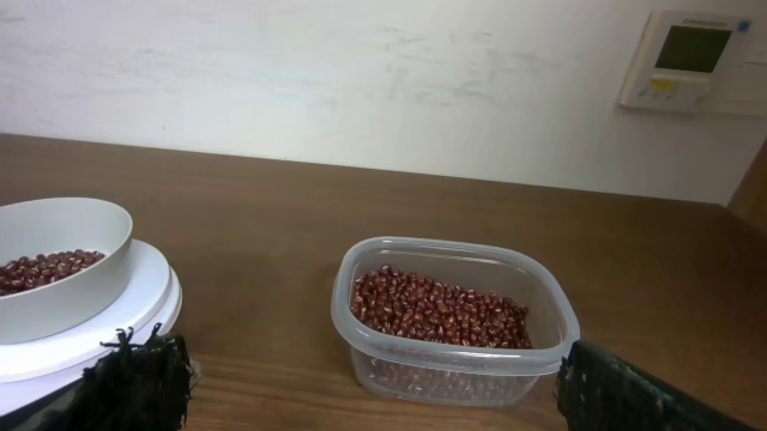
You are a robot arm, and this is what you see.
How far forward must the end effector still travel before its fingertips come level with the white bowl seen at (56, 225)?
About 0.199 meters
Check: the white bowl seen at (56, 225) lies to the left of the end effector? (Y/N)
Y
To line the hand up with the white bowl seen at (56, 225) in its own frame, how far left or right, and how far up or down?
Left: 0.256 meters, down: 0.063 meters
